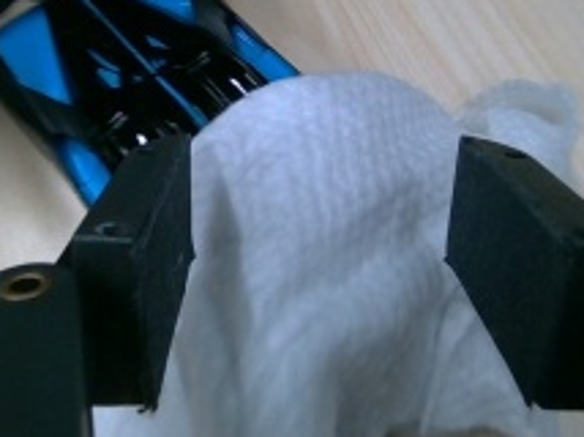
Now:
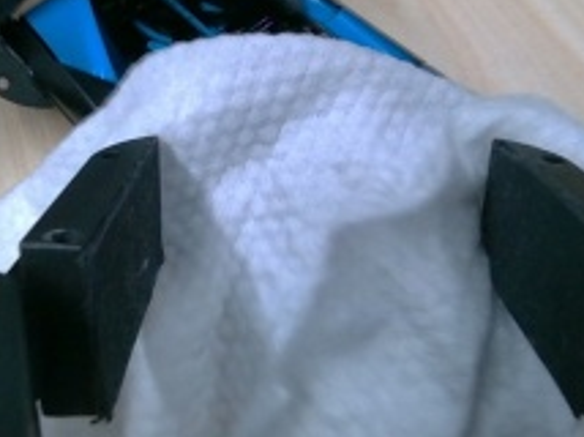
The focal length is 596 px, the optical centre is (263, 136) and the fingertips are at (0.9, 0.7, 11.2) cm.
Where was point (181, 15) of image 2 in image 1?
[127, 48]
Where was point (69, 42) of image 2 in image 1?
[28, 65]
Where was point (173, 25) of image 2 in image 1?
[121, 57]
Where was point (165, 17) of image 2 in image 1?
[114, 49]
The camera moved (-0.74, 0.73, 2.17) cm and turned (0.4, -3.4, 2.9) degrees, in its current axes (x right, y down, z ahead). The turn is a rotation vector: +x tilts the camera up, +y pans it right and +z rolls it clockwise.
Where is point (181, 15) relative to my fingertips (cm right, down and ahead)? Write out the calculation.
Same point in image 1: (127, 48)
Lens distortion: small
Corrected for the turn = (127, 48) rotated by (-0.4, 3.4, -2.9) degrees = (160, 59)
Parallax in y = 59 - 15 = 44 px
Pixels from centre = 59 - 136 = -77 px
Depth = (focal length * move down - pixels from centre * move ahead) / parallax = (596 * 0.73 - (-77) * 2.17) / 44 = (435.08 - (-167.09)) / 44 = 602.17 / 44 = 13.7 cm
Right of the camera = (x - centre x) * depth / focal length = (181 - 263) * 13.7 / 596 = -1.9 cm
Down from the camera = (y - centre y) * depth / focal length = (15 - 136) * 13.7 / 596 = -2.8 cm
Offset = (right, down, depth) - fingertips = (-1.9, -2.8, 13.7) - (0.9, 0.7, 11.2) = (-2.8, -3.5, 2.5) cm
Between the fingers? no
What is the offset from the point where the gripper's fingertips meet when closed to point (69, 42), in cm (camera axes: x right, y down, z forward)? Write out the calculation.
Same point in image 1: (28, 65)
Lens distortion: small
Corrected for the turn = (28, 65) rotated by (-0.4, 3.4, -2.9) degrees = (65, 82)
Parallax in y = 82 - 42 = 40 px
Pixels from centre = 82 - 136 = -54 px
Depth = (focal length * move down - pixels from centre * move ahead) / parallax = (596 * 0.73 - (-54) * 2.17) / 40 = (435.08 - (-117.18)) / 40 = 552.26 / 40 = 13.8 cm
Right of the camera = (x - centre x) * depth / focal length = (69 - 263) * 13.8 / 596 = -4.5 cm
Down from the camera = (y - centre y) * depth / focal length = (42 - 136) * 13.8 / 596 = -2.2 cm
Offset = (right, down, depth) - fingertips = (-4.5, -2.2, 13.8) - (0.9, 0.7, 11.2) = (-5.4, -2.9, 2.6) cm
Between the fingers? no
